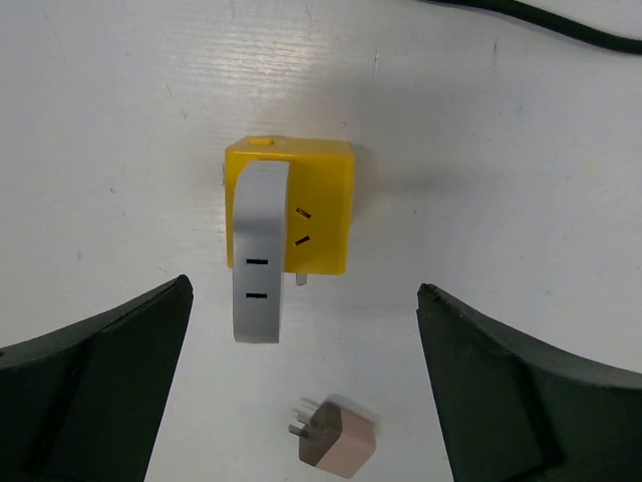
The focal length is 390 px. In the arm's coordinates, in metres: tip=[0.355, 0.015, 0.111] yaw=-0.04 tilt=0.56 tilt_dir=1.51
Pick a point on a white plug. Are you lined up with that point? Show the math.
White plug: pixel (259, 220)
Going straight down, the gripper lands at: (306, 252)
Gap right in the image ≈ -0.013 m
Gap up in the image ≈ 0.031 m
Image right, in the arm's axes = (cos(yaw), sin(yaw)) = (cos(-0.04), sin(-0.04)) = (0.999, -0.040)
Image up, in the arm's axes = (-sin(yaw), cos(yaw)) = (0.040, 0.999)
Move = gap right × image right + gap up × image up = -0.013 × (0.999, -0.040) + 0.031 × (0.040, 0.999) = (-0.012, 0.031) m
Goal = tip + move = (0.355, 0.015) + (-0.012, 0.031) = (0.343, 0.046) m
Length of the move = √((-0.012)² + 0.031²) = 0.033 m
Lined up (within 0.02 m)? 0.033 ≥ 0.02, so no
